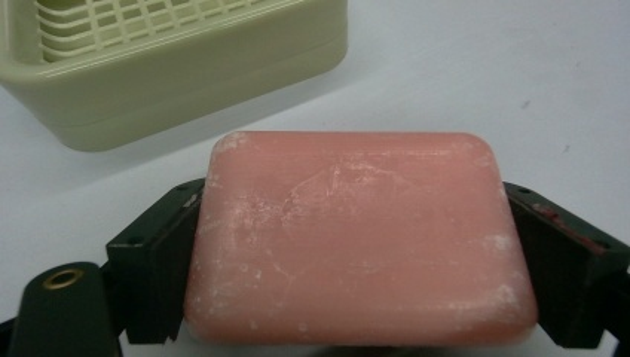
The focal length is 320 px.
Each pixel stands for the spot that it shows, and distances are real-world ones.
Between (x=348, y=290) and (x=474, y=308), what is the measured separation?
0.082ft

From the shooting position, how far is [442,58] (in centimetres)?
13.9

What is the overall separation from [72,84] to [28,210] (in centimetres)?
4.6

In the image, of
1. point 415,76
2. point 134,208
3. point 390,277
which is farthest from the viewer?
point 415,76

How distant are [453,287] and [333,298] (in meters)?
0.024

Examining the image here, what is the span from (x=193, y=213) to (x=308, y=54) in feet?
0.254

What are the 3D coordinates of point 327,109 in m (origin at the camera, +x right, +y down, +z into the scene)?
(0.005, -0.027, 0.126)

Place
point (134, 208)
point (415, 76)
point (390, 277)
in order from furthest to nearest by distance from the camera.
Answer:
point (415, 76), point (134, 208), point (390, 277)

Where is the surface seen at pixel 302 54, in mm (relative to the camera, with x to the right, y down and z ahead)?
(-5, -47, 122)

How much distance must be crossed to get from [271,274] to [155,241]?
24mm

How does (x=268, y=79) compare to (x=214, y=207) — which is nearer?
(x=214, y=207)

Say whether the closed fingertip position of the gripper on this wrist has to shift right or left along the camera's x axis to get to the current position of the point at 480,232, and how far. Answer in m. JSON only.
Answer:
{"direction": "right", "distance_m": 0.027}

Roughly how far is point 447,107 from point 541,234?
0.068 metres

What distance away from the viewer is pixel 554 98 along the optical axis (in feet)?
0.420

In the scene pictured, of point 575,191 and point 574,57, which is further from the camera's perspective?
point 574,57

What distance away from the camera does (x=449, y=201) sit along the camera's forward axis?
0.073 m

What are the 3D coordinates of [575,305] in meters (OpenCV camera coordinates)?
(0.052, 0.025, 0.063)

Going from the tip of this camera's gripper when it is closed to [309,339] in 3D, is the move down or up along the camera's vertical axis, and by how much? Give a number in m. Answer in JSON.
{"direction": "down", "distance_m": 0.024}

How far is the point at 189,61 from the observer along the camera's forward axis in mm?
105

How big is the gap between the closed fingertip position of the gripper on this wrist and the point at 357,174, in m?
0.039

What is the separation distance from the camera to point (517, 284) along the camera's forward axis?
0.065 m

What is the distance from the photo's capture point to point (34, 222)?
0.344 feet

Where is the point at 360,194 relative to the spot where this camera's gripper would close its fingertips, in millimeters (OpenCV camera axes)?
(1, -4, -40)

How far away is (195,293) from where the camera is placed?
0.216 feet

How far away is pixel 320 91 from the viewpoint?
0.130m

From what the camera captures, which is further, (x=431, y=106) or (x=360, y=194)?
(x=431, y=106)

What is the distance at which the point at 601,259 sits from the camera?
0.059 meters
